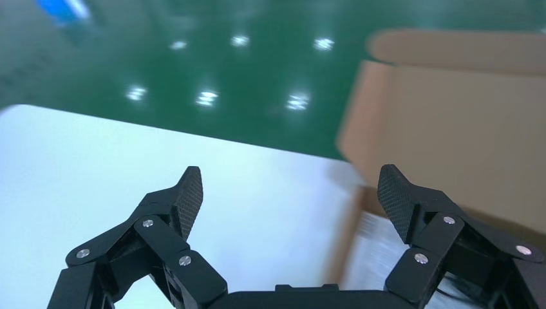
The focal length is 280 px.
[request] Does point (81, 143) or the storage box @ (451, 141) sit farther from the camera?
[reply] point (81, 143)
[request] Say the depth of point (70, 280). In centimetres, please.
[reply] 8
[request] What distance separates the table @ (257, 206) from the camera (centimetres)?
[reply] 40
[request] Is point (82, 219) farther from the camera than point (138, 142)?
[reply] nope
